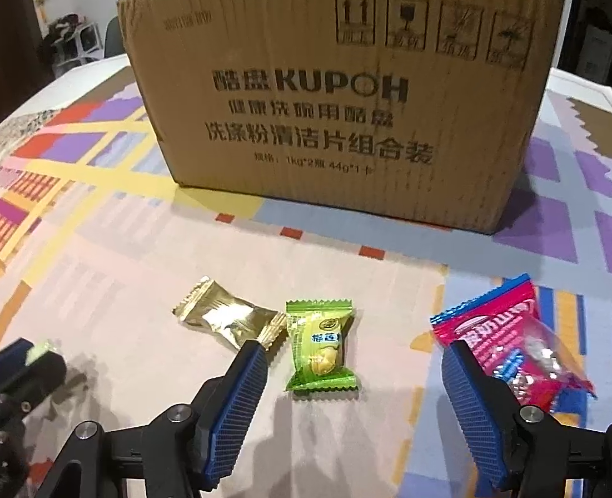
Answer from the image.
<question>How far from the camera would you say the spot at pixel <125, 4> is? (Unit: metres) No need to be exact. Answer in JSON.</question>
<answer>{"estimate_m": 0.14}</answer>
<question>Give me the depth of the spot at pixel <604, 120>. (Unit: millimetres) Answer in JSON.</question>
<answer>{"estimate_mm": 286}</answer>
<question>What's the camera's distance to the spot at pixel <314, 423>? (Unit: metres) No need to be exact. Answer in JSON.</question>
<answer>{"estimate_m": 0.13}</answer>
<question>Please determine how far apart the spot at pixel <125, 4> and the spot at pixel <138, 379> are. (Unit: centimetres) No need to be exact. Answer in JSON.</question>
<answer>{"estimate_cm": 20}</answer>
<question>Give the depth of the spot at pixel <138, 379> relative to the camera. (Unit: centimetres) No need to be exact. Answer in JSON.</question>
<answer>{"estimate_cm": 16}</answer>
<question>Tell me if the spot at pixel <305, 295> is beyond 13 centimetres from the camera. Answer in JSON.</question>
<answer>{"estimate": true}</answer>
